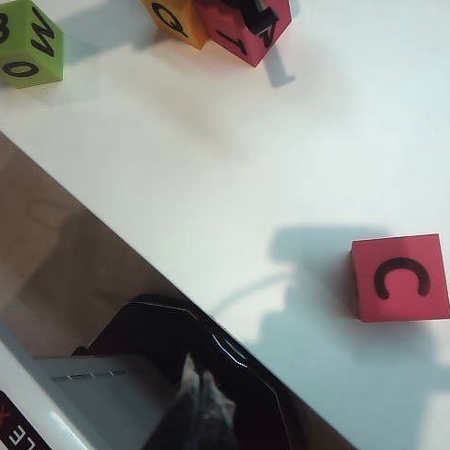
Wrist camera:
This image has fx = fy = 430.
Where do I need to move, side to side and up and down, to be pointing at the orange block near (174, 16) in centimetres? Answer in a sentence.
To center the orange block near (174, 16) on the tool axis, the gripper moves 4.9 cm left and 4.4 cm up.
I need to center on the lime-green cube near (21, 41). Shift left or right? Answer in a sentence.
The lime-green cube near (21, 41) is positioned to the gripper's left.
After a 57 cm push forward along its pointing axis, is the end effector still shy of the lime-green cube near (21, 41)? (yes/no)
no
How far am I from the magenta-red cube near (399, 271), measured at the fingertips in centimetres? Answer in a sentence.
Measured from the fingertips, the magenta-red cube near (399, 271) is 19.7 cm away.
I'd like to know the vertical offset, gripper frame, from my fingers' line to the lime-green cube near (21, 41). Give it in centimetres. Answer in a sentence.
To bring the jaws onto the lime-green cube near (21, 41) vertically in the wrist view, the gripper should travel 2.4 cm up.
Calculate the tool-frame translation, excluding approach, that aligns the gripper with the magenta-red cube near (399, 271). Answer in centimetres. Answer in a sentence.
In the end effector's frame, pointing the fingers straight at the magenta-red cube near (399, 271) calls for a shift of 10.4 cm right and 7.9 cm down.
